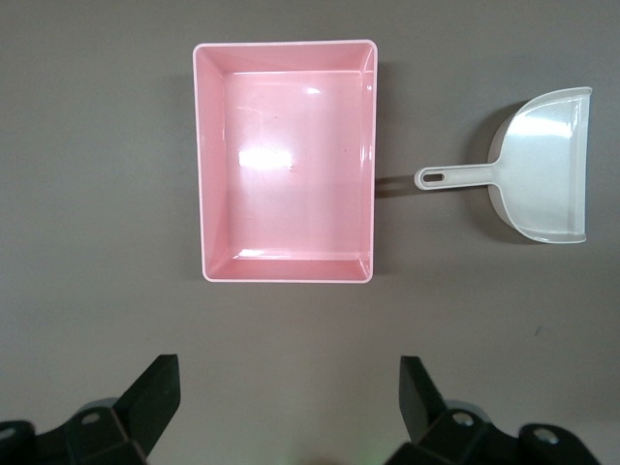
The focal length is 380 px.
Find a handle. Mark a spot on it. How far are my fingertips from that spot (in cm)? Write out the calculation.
Where the fingertips would meet: at (289, 378), depth ≈ 16.4 cm
Handle: at (431, 178), depth ≈ 60.0 cm
Forward = object depth − fingertip depth = 60.0 − 16.4 = 43.6 cm
Right of the fingertips ≈ 20.0 cm
Down from the fingertips ≈ -15.5 cm
Total distance = √(forward² + right² + down²) = √(43.6² + 20.0² + (-15.5)²) = 50.4 cm
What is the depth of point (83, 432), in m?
0.099
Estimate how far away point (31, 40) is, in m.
0.595
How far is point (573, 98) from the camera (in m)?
0.572
